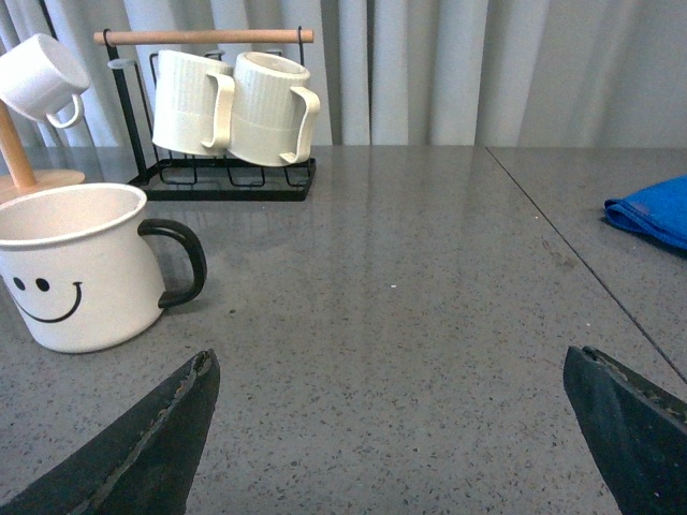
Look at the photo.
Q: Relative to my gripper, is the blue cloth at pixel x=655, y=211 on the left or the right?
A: right
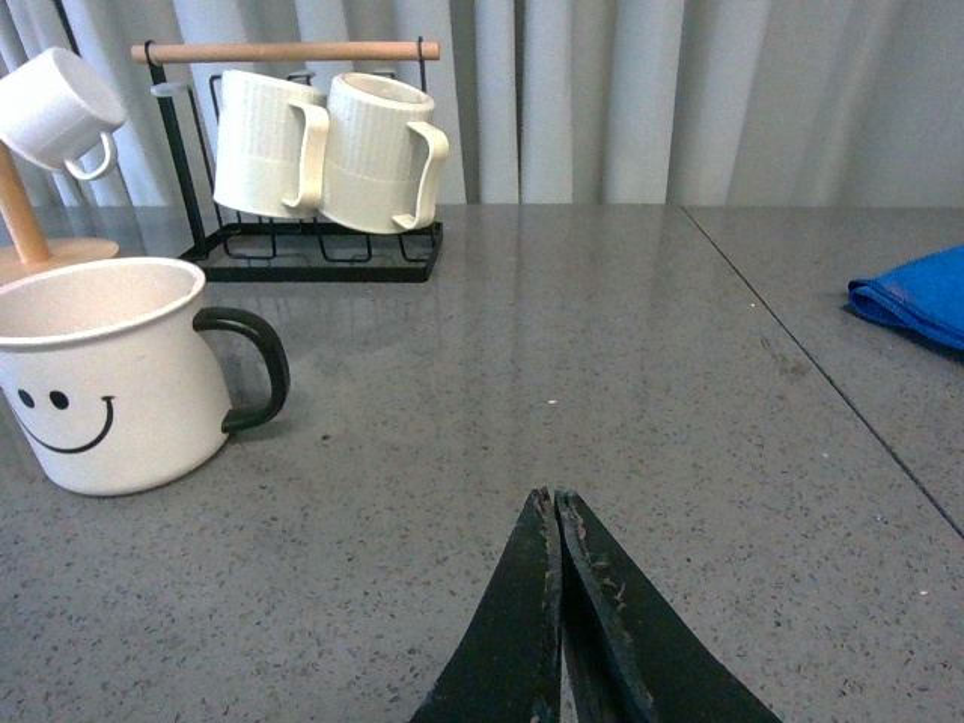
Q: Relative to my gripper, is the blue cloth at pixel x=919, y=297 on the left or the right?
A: right
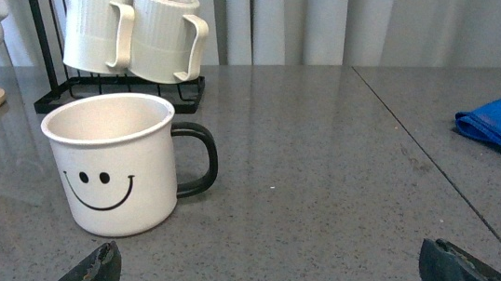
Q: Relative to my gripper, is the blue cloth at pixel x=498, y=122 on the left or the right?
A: right
